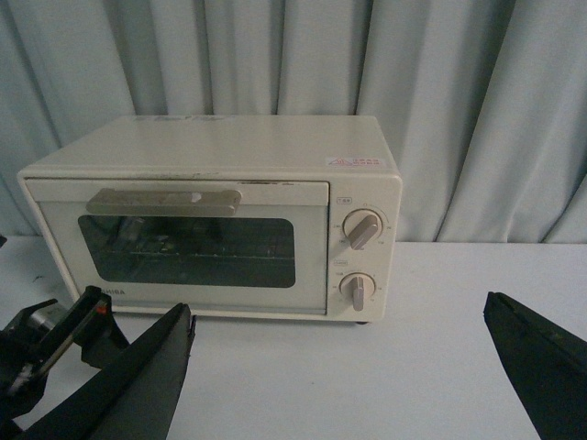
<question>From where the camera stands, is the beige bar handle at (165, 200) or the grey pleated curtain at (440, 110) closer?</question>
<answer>beige bar handle</answer>
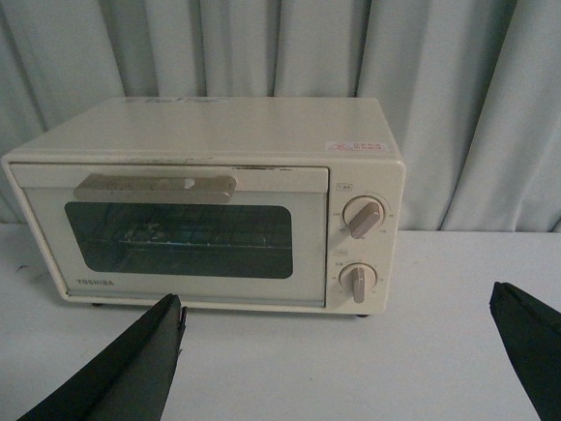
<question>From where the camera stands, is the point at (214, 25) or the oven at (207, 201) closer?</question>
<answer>oven at (207, 201)</answer>
